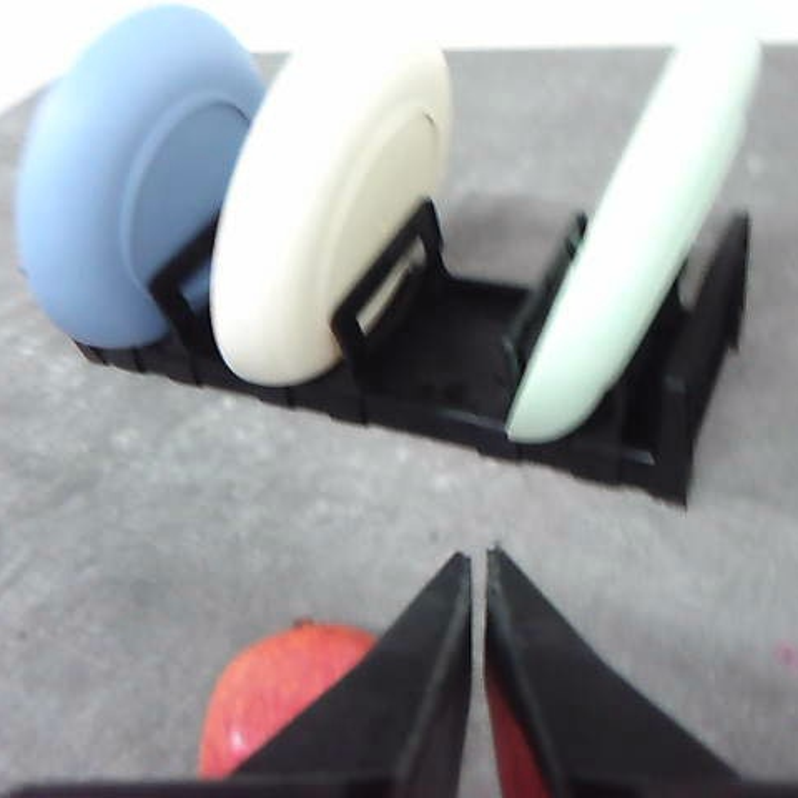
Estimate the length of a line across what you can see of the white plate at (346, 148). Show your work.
Actual size ≈ 17.1 cm
Opposite edges: (239, 376), (396, 45)
Size in pixels = √((396 - 239)² + (376 - 45)²) = 366 px
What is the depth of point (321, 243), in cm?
33.4
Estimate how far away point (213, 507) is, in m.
0.399
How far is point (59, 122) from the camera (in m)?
0.349
